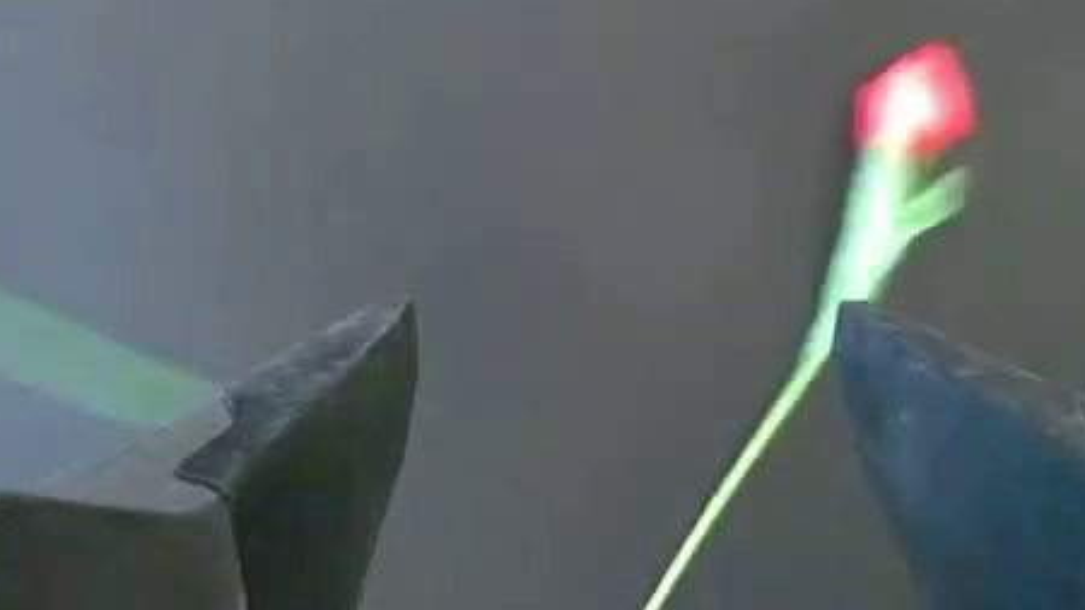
The span of the red tulip at (915,112) from edge to edge is 1.7 in.
The camera depth at the red tulip at (915,112) is 13.3 in.
